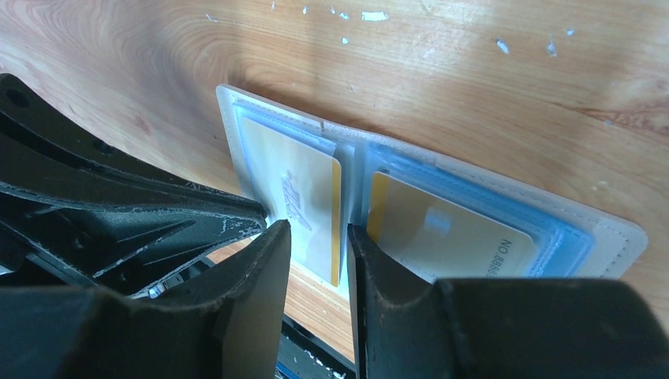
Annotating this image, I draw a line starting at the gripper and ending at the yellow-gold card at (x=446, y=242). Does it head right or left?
Right.
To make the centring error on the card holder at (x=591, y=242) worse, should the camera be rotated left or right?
Left.
